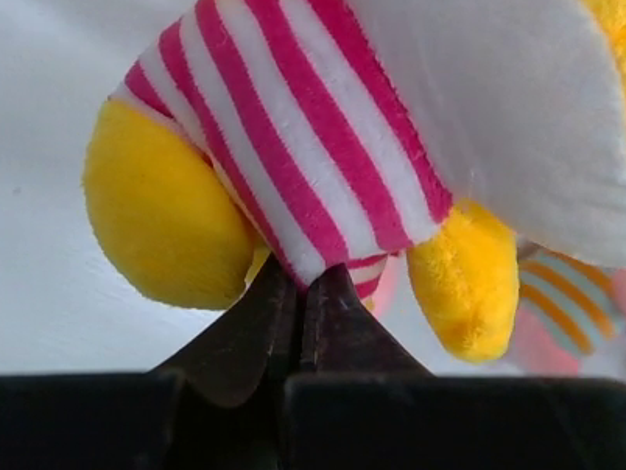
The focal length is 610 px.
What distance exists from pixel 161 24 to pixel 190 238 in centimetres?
17.8

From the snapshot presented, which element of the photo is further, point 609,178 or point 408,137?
point 408,137

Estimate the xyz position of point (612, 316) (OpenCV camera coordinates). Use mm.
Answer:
(182, 50, 367)

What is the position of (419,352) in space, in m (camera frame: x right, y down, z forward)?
(0.072, 0.079, 0.414)

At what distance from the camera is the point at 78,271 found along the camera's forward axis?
0.29 meters

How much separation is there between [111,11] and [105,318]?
5.78 inches

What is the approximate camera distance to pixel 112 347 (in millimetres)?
316

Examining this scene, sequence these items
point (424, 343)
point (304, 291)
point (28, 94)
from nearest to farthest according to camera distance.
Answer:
point (304, 291) < point (28, 94) < point (424, 343)

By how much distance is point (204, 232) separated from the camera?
0.12 meters

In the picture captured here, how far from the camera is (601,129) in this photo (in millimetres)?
89

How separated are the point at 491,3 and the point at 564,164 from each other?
2.8 cm

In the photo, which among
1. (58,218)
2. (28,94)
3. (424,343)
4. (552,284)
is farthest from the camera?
(424,343)

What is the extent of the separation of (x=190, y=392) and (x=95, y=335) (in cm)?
28.8

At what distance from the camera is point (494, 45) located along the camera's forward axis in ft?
0.30

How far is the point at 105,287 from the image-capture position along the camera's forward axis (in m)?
0.30

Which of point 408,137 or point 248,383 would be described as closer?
point 248,383

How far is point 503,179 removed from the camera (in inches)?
4.26

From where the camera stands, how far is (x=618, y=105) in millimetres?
86

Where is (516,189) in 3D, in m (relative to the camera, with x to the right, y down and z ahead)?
(0.036, -0.008, 0.107)

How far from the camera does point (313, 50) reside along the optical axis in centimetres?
11.0

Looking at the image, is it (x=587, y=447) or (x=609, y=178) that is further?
(x=609, y=178)

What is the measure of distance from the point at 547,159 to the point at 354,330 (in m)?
0.04

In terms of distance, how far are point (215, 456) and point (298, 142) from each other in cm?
7.3
